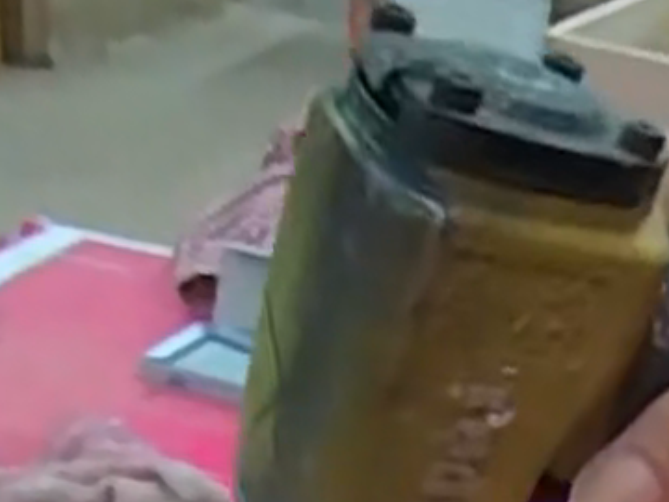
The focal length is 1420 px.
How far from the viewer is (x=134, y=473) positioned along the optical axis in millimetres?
662

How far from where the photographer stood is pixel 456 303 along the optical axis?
0.778 ft

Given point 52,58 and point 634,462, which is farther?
point 52,58

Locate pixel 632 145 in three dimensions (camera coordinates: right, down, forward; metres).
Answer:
(0.051, -0.018, 0.242)

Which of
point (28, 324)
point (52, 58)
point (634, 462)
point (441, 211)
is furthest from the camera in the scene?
point (52, 58)

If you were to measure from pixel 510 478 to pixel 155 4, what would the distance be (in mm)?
1315

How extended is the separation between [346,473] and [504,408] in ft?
0.098

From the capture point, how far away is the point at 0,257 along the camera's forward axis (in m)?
0.993

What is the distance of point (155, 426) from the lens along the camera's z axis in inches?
30.45

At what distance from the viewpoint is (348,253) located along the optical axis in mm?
241

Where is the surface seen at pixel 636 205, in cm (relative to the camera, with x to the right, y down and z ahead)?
(5.2, -0.8, 24.4)

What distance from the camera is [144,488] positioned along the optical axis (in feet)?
2.148

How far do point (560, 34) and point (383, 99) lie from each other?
0.608m

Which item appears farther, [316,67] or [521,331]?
[316,67]

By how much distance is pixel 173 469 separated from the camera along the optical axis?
2.170 ft

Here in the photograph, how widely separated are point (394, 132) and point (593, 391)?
0.196ft

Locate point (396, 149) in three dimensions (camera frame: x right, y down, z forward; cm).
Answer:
(1.0, -1.7, 23.8)

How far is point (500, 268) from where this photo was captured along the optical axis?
236 millimetres

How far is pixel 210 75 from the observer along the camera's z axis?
1.463m

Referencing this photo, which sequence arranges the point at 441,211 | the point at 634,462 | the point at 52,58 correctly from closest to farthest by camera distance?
the point at 441,211 < the point at 634,462 < the point at 52,58

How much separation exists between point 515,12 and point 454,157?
101.4 cm

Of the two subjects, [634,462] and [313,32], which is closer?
[634,462]

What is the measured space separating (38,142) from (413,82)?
107.9cm
